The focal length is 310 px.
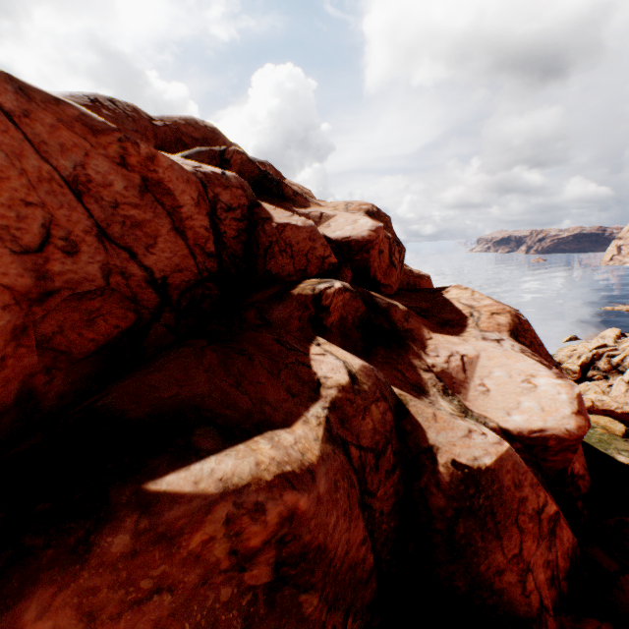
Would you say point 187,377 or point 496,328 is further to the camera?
point 496,328

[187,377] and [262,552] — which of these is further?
[187,377]

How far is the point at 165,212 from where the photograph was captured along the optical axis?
15359 millimetres

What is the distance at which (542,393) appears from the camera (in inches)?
592

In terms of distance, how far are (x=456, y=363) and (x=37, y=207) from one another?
63.3 feet

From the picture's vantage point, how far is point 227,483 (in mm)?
6273

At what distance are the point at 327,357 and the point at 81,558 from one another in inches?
365

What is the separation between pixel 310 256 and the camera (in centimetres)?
1969

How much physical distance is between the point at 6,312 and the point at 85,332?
2.20 m

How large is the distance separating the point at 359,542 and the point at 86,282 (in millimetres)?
12829

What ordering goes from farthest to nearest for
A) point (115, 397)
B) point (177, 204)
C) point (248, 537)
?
1. point (177, 204)
2. point (115, 397)
3. point (248, 537)

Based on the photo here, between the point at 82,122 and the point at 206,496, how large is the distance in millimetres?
15596

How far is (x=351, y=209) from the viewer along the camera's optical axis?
95.2 ft

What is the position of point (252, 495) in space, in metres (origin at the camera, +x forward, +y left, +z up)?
(6.29, 1.25, -3.63)

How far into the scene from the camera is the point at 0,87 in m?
10.6

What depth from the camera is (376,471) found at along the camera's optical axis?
414 inches

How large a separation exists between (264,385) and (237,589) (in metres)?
5.38

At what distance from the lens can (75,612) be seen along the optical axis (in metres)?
4.26

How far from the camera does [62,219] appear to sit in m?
11.3

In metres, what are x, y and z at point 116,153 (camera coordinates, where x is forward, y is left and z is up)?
(14.02, 8.83, 7.17)

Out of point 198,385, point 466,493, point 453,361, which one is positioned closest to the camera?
point 198,385

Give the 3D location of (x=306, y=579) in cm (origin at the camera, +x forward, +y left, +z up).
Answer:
(707, 19, -595)

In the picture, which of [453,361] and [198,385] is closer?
[198,385]
